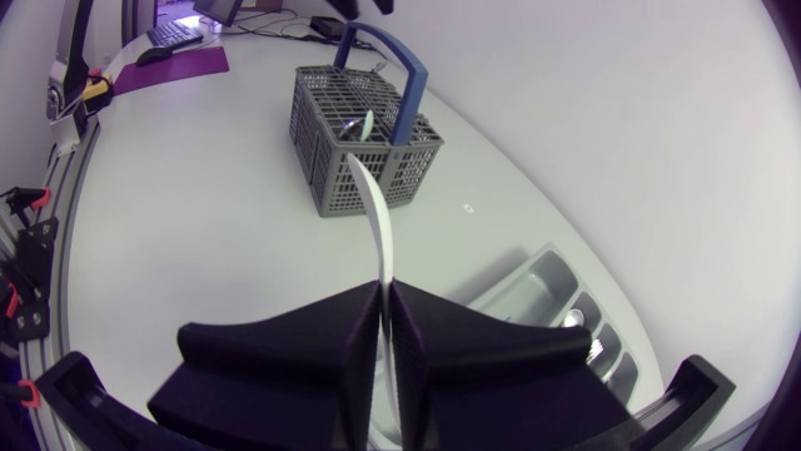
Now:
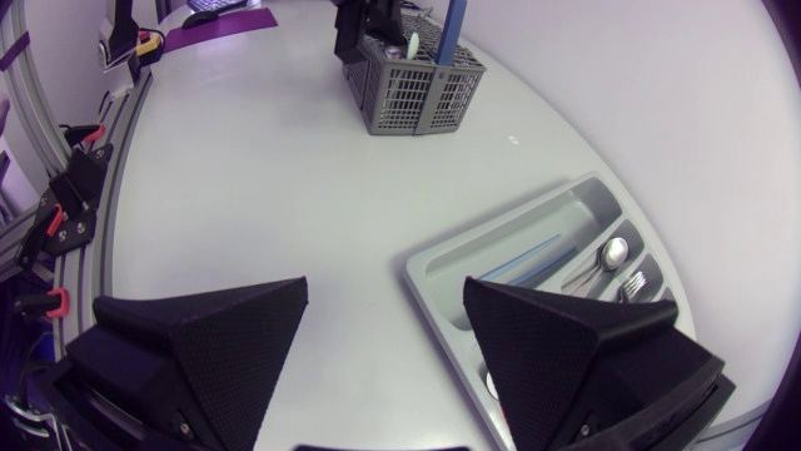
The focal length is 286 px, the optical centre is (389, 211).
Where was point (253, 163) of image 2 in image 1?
[199, 246]
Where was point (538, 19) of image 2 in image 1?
[504, 68]
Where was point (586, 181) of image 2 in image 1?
[542, 255]
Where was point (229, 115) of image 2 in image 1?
[175, 182]
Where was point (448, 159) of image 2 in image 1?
[401, 240]
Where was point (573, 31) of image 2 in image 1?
[540, 83]
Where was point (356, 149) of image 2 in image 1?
[304, 232]
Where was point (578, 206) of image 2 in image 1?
[532, 278]
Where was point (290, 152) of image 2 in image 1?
[237, 234]
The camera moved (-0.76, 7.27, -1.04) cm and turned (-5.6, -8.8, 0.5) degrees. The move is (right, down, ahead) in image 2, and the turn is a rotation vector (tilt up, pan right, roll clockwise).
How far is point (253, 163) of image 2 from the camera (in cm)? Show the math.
Match in image 1: (199, 246)
Lens distortion: too large to triangulate
Depth ≈ 31.8 cm
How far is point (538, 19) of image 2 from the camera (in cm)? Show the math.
Match in image 1: (504, 68)
Lens distortion: too large to triangulate
Depth ≈ 53.4 cm
